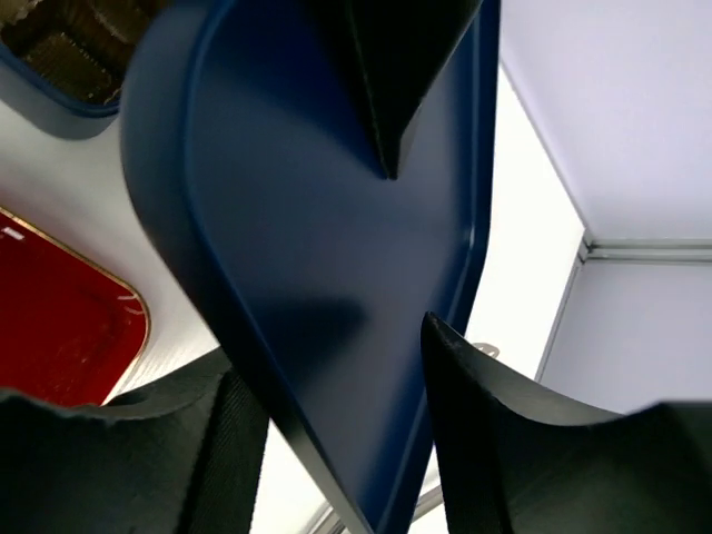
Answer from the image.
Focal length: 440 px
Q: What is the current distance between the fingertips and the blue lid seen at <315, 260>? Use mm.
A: 57mm
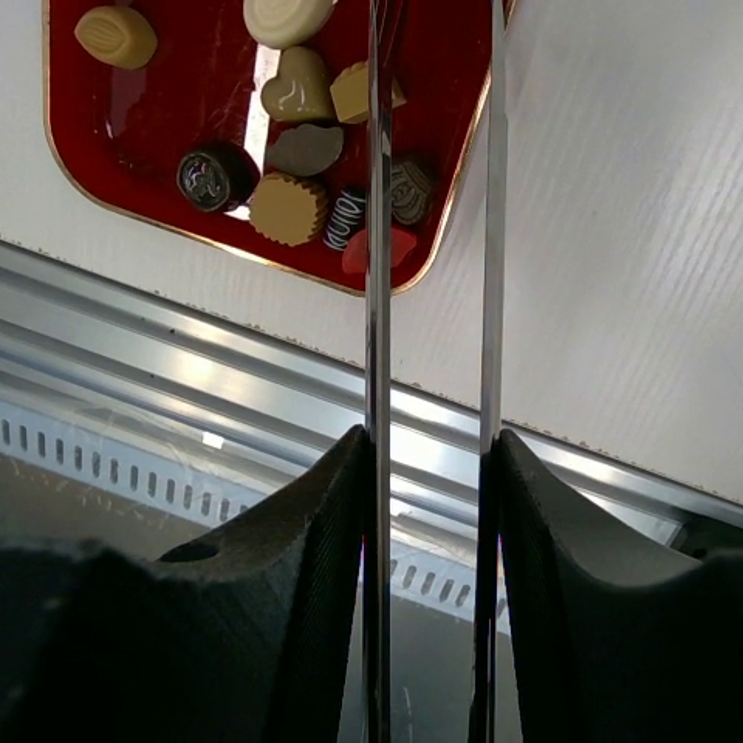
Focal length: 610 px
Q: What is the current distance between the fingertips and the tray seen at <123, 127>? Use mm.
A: 209mm
